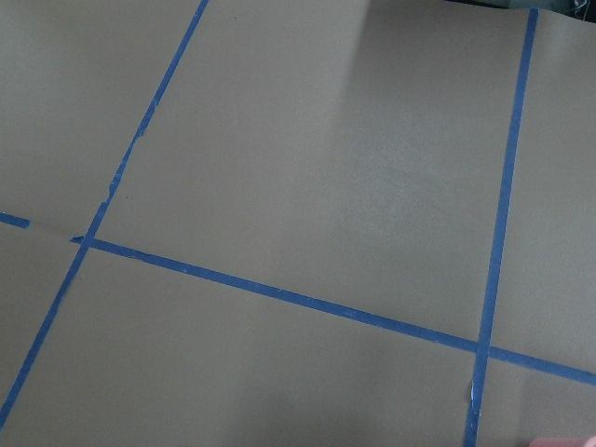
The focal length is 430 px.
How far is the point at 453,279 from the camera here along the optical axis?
1.315ft

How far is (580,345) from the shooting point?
37.2 cm

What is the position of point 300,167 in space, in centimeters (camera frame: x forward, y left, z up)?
(45.6, -0.1, 5.8)

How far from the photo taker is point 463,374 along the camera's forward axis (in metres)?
0.371

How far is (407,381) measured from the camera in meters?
0.372

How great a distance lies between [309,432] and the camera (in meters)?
0.363

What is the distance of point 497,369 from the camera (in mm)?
370

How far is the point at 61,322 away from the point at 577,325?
1.561ft

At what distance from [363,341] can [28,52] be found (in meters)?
0.539

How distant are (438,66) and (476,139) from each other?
0.330 feet

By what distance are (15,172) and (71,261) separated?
0.136m

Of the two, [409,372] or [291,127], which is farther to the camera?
[291,127]

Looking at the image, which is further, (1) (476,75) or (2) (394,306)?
(1) (476,75)

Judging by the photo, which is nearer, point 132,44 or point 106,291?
point 106,291

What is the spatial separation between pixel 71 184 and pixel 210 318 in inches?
8.68

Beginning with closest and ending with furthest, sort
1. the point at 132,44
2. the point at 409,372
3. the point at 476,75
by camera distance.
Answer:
the point at 409,372
the point at 476,75
the point at 132,44

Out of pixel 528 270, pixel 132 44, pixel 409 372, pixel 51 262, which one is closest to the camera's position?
pixel 409 372

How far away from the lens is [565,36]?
1.608 feet

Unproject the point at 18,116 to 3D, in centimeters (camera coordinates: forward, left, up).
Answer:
(50.9, 33.3, 12.5)

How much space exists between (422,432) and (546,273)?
0.602ft

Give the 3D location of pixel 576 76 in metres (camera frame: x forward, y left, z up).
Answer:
(0.470, -0.305, 0.159)

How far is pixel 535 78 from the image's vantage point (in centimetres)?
47.3

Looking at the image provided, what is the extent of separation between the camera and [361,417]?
36.4 cm
